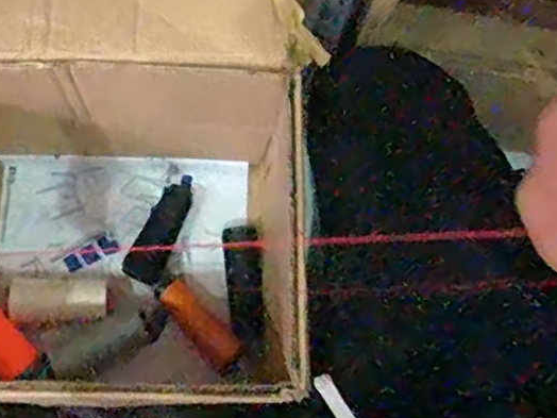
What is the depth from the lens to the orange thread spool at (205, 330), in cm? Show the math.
Opposite edges: (169, 281), (233, 364)
Actual size across the line of sight ≈ 11.4 cm
Apparent size = √((233 - 169)² + (364 - 281)²) = 105 px
Focal length ≈ 650 px
Depth = focal length · actual size / apparent size = 650 · 11.4 / 105 = 70.6 cm
